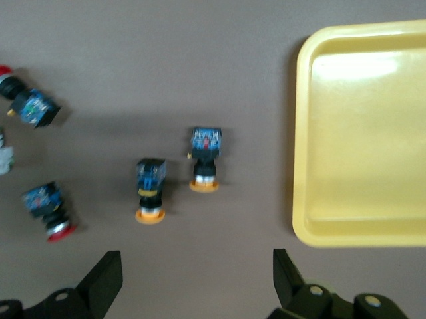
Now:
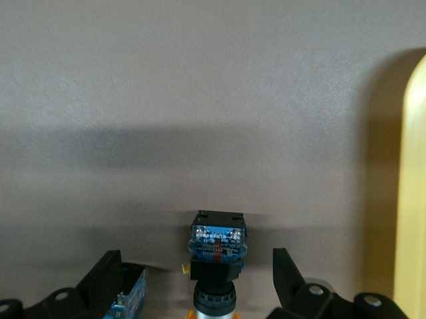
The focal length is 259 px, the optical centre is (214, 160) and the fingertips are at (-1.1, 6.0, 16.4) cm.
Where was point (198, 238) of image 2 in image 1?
[196, 137]
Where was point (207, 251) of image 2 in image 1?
[200, 143]
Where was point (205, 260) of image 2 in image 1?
[199, 148]
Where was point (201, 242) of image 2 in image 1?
[197, 139]
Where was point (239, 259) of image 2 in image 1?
[217, 148]
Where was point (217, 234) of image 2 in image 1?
[206, 134]
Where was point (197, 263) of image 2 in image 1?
[195, 150]
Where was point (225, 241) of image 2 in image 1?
[210, 137]
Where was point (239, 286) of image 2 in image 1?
[217, 164]
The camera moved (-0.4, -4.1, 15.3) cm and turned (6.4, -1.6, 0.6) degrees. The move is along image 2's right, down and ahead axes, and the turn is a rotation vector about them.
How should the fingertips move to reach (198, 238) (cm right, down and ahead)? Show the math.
Same point in image 1: (196, 137)
Lens distortion: small
Corrected for the turn = (196, 137) rotated by (-6.4, 1.6, -0.6) degrees = (203, 166)
Parallax in y = 166 - 238 = -72 px
Pixels from centre = 166 - 160 = 6 px
Depth = (focal length * move down - pixels from centre * move ahead) / parallax = (259 * (-4.1) - 6 * 15.3) / (-72) = (-1061.9 - 91.8) / (-72) = -1153.7 / (-72) = 16.0 cm
Right of the camera = (x - centre x) * depth / focal length = (198 - 214) * 16.0 / 259 = -1.0 cm
Down from the camera = (y - centre y) * depth / focal length = (238 - 160) * 16.0 / 259 = 4.8 cm
Offset = (right, down, depth) - fingertips = (-1.0, 4.8, 16.0) - (-1.1, 6.0, 16.4) = (0.1, -1.2, -0.4) cm
Would closing now pinch that exact spot? maybe
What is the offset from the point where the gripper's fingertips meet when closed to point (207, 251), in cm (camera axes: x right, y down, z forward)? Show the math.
Same point in image 1: (200, 143)
Lens distortion: small
Corrected for the turn = (200, 143) rotated by (-6.4, 1.6, -0.6) degrees = (207, 172)
Parallax in y = 172 - 251 = -79 px
Pixels from centre = 172 - 160 = 12 px
Depth = (focal length * move down - pixels from centre * move ahead) / parallax = (259 * (-4.1) - 12 * 15.3) / (-79) = (-1061.9 - 183.6) / (-79) = -1245.5 / (-79) = 15.8 cm
Right of the camera = (x - centre x) * depth / focal length = (207 - 214) * 15.8 / 259 = -0.4 cm
Down from the camera = (y - centre y) * depth / focal length = (251 - 160) * 15.8 / 259 = 5.6 cm
Offset = (right, down, depth) - fingertips = (-0.4, 5.6, 15.8) - (-1.1, 6.0, 16.4) = (0.7, -0.4, -0.6) cm
Would closing now pinch that exact spot? yes
